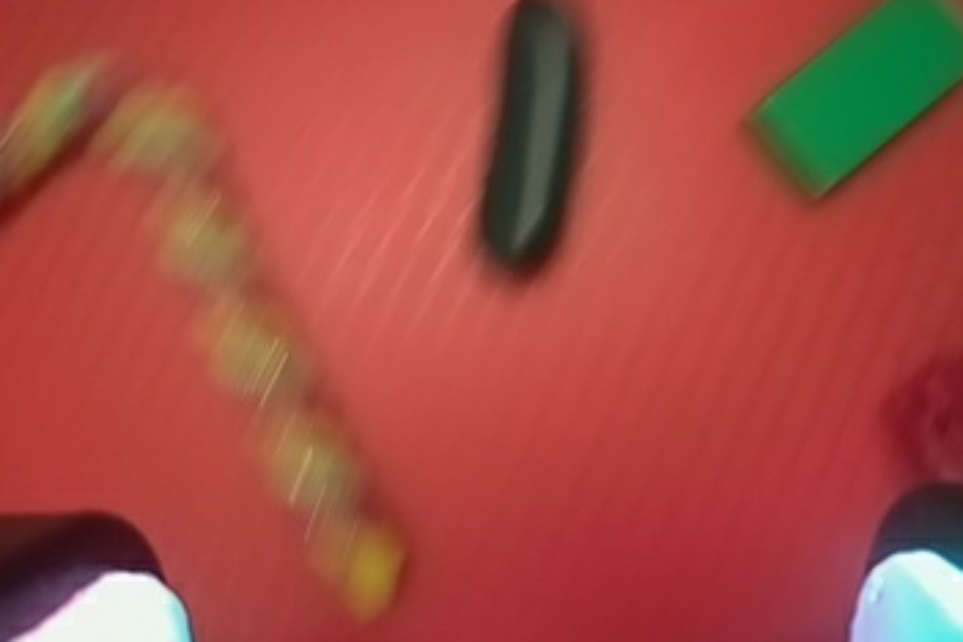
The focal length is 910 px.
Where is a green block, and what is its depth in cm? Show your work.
Location: (868, 86)
Edges: (835, 42), (906, 129)
Span in pixels = sqrt((906 - 835)^2 + (129 - 42)^2) = 112 px
Actual span: about 3.0 cm
Depth = focal length * actual span / span in pixels = 910 * 3.0 / 112 = 24.4 cm
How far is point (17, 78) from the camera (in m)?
0.258
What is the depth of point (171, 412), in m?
0.247
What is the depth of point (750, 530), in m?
0.239
